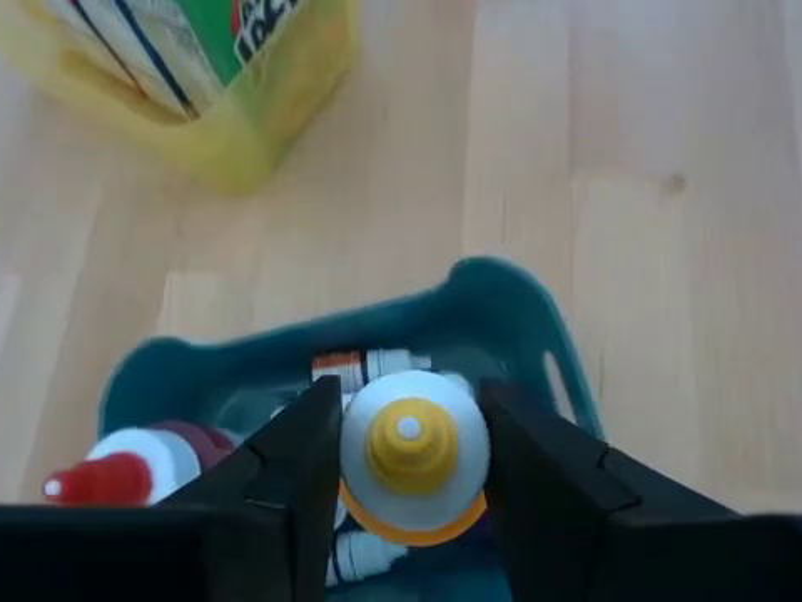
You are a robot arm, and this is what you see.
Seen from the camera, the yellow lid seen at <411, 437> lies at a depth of 8.6 cm.
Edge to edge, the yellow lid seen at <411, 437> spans 1.5 cm.
